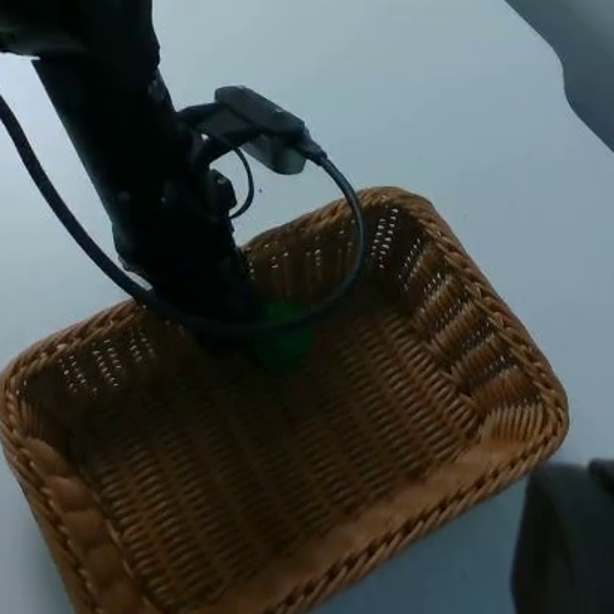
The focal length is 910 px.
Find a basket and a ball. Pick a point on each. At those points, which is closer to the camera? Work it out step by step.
Basket: pixel (66, 496), depth ≈ 49.8 cm
Ball: pixel (281, 339), depth ≈ 56.8 cm
Comparison: 49.8 < 56.8
Closer: basket
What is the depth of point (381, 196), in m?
0.568
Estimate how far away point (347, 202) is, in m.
0.566
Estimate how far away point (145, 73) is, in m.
0.413
